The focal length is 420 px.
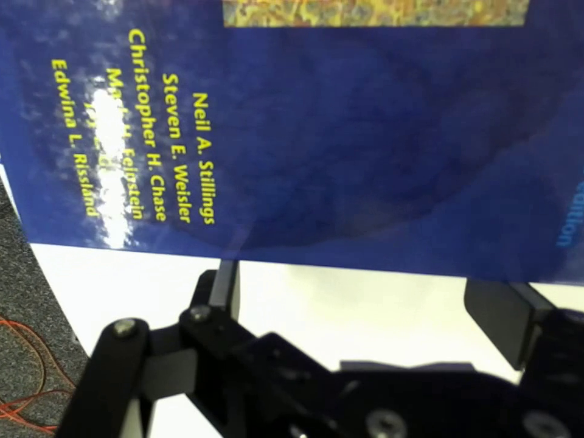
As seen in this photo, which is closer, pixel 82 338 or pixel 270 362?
pixel 270 362

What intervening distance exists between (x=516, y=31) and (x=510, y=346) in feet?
0.30

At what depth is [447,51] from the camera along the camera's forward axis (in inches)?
4.28

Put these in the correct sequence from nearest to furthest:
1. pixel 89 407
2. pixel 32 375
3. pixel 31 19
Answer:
pixel 89 407, pixel 31 19, pixel 32 375

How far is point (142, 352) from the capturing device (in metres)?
0.10

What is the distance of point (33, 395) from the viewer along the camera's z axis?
3.481 feet

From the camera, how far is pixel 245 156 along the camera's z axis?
0.12 meters

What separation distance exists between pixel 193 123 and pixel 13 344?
1182 millimetres

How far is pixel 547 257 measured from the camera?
13.1 cm

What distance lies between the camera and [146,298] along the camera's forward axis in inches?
7.89

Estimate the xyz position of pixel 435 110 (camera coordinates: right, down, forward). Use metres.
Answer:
(0.039, -0.030, 0.115)

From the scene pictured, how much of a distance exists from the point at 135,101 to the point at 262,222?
5.3cm

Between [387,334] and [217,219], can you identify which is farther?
[387,334]

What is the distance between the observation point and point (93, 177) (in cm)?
13.2

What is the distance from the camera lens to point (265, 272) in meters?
0.20

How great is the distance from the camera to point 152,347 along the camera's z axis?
104 mm

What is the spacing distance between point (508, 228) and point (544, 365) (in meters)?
0.05

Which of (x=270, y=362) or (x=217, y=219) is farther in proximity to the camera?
(x=217, y=219)

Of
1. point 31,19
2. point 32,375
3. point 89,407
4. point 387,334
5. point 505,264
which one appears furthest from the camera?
point 32,375

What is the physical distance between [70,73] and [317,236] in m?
0.09

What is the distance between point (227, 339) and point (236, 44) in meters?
0.08

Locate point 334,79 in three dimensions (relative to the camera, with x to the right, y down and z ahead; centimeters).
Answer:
(1.1, -3.8, 11.4)

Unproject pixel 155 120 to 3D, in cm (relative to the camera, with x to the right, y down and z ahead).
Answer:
(-4.1, -3.0, 12.2)
